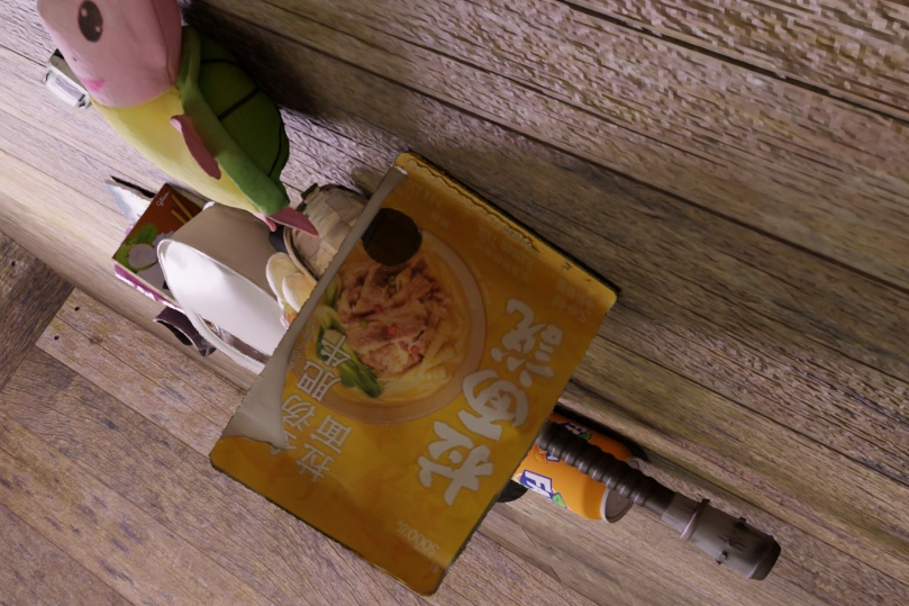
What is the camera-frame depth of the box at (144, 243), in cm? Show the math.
Edges: (165, 183), (165, 306)
Physical size parallel to the image plane ≈ 15.2 cm
Size in pixels = 306 - 183 = 123 px
Focal length ≈ 1030 px
Distance from the camera = focal length * physical size / size in pixels = 1030 * 15.2 / 123 = 127.3 cm
